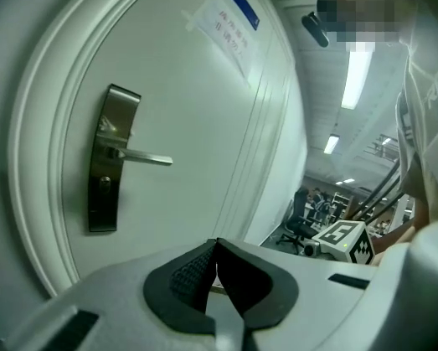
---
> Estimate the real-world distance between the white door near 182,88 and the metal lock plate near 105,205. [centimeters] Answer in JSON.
{"value_cm": 34.9}
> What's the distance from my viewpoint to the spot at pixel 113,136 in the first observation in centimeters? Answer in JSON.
{"value_cm": 20.1}
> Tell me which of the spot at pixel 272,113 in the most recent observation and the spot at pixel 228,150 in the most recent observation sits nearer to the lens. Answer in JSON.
{"value": "spot at pixel 228,150 in the most recent observation"}
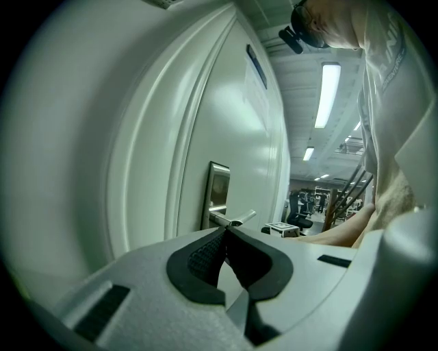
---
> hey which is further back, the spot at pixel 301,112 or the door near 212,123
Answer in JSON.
{"value": "spot at pixel 301,112"}
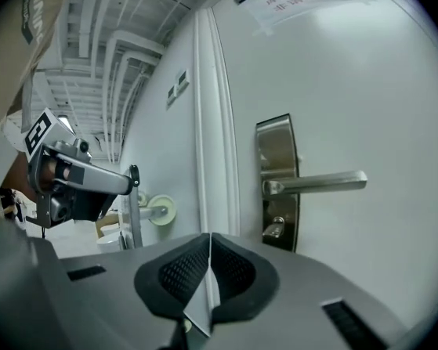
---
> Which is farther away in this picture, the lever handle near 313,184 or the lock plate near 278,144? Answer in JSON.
{"value": "lock plate"}
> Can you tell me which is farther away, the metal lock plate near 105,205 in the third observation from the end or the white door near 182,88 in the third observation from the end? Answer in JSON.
{"value": "white door"}
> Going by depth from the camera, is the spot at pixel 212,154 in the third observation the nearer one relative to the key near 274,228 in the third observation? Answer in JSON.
{"value": false}
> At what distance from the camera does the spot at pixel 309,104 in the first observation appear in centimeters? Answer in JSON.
{"value_cm": 167.8}
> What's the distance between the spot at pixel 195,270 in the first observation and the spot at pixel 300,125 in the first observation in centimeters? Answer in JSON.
{"value_cm": 184.3}
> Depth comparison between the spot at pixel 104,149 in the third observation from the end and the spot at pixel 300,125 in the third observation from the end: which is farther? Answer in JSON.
{"value": "spot at pixel 300,125 in the third observation from the end"}
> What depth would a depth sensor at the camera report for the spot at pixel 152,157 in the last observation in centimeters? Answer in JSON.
{"value_cm": 71.3}
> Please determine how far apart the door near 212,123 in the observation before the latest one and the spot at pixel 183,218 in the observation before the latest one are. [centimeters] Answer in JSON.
{"value_cm": 20.7}
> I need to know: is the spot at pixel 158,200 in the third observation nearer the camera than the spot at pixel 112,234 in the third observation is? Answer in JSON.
{"value": true}
